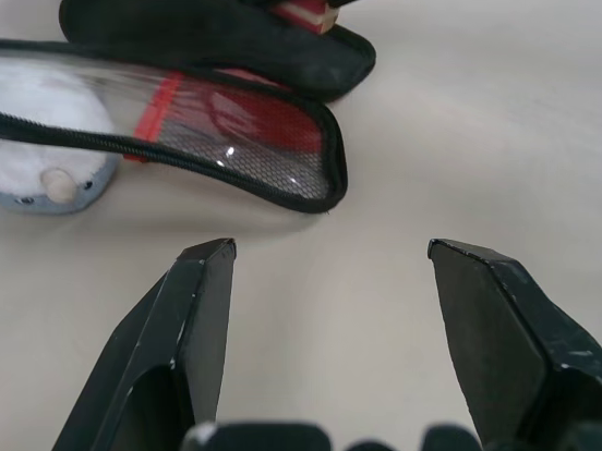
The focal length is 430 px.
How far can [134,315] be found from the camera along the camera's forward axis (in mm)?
67

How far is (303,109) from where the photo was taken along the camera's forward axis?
11.54 inches

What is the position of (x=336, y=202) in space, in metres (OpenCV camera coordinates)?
(0.020, -0.013, 0.244)

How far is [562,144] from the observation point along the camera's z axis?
292mm

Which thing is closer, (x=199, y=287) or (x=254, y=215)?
(x=199, y=287)

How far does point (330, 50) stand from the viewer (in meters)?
0.33

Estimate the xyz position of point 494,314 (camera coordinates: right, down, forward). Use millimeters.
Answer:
(32, 15, 72)

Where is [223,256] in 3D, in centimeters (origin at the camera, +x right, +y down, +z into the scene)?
(-1.5, 0.6, 8.6)

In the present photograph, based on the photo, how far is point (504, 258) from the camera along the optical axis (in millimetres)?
79

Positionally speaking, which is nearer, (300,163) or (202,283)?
(202,283)

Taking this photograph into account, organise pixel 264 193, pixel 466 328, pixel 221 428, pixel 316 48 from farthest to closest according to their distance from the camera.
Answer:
pixel 316 48, pixel 264 193, pixel 466 328, pixel 221 428

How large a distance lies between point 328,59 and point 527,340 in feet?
0.96

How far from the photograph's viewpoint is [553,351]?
0.06 metres

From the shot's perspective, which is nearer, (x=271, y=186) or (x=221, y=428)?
(x=221, y=428)

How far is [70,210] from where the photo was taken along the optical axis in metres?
0.23

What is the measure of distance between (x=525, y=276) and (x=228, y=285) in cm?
5.7

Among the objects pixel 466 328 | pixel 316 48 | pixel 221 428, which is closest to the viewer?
pixel 221 428

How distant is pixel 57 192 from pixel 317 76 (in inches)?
7.38

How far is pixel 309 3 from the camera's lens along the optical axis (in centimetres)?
27.8

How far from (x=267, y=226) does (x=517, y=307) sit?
7.16 inches

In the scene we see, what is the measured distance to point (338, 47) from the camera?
0.33 meters

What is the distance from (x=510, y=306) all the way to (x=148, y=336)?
0.06 meters
